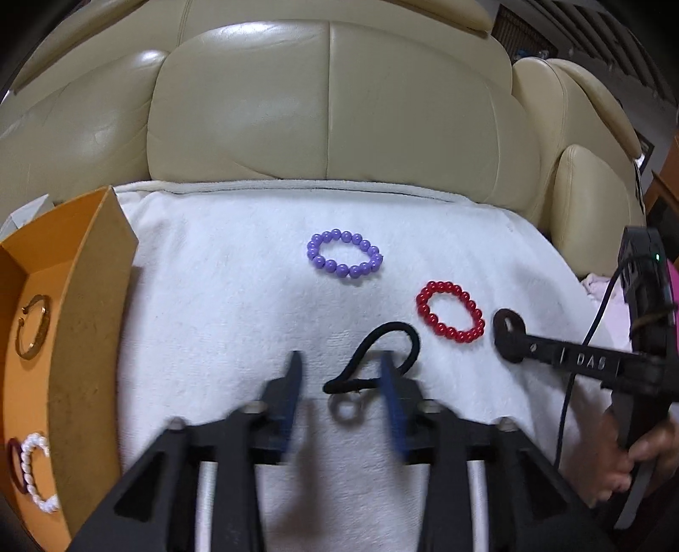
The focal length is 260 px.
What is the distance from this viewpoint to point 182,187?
0.811 ft

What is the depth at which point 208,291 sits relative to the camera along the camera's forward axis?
167 millimetres

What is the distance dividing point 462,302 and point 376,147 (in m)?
0.20

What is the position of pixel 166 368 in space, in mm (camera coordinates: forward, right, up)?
(127, -104, -47)

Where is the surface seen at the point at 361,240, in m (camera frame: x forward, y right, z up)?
(0.215, 0.019, 0.042)

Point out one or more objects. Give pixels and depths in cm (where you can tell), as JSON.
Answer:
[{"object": "black hair tie", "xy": [384, 361]}, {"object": "white towel", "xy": [238, 297], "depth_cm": 16.7}, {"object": "orange box", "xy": [91, 323]}, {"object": "small clear ring", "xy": [349, 410]}]

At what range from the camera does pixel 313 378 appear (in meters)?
0.14

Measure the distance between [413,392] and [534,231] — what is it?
426 mm

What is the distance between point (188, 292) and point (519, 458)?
0.20m

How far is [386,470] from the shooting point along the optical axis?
11.5cm

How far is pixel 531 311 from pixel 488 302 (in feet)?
0.20

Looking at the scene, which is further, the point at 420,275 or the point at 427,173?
the point at 427,173

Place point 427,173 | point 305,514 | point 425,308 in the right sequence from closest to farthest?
point 305,514 → point 425,308 → point 427,173

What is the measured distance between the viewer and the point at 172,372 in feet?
0.42

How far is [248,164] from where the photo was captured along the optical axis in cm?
25.6

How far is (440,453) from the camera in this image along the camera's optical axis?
58mm

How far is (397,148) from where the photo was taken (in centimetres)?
27.7

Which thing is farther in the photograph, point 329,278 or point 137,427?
point 329,278
